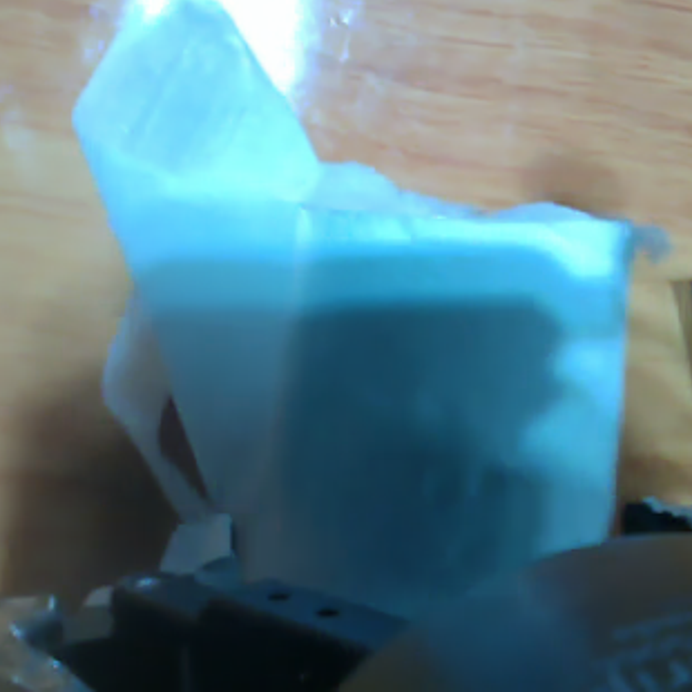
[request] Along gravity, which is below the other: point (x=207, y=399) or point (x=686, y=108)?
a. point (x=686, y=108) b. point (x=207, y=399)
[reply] a
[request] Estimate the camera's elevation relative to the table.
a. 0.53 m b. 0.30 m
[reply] b
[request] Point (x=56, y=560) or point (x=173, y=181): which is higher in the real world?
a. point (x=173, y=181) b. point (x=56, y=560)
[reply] a
